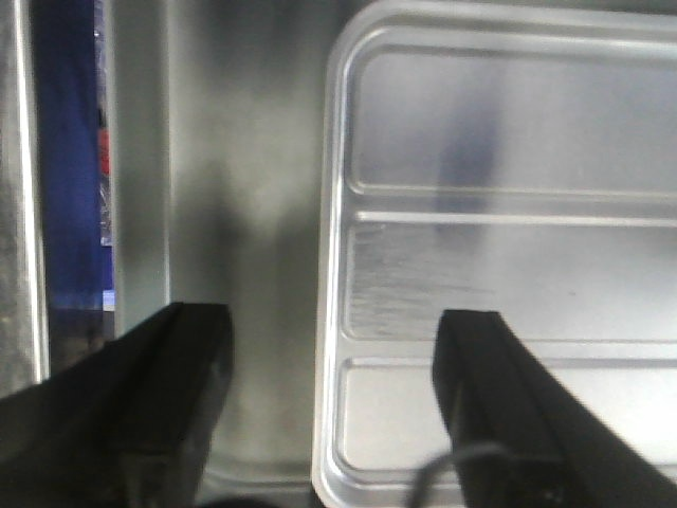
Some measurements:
I wonder if the spot at pixel x=38, y=331 is further away from the camera than the spot at pixel x=402, y=252.
[A] Yes
[B] No
Answer: B
Measure the spot at pixel x=266, y=90 to the spot at pixel x=108, y=78, straight line.
[A] 7.7 cm
[B] 13.9 cm
[C] 4.3 cm
Answer: C
Where along the depth axis is the spot at pixel x=266, y=90, counting from the camera?
[A] 8.6 cm
[B] 15.3 cm
Answer: B
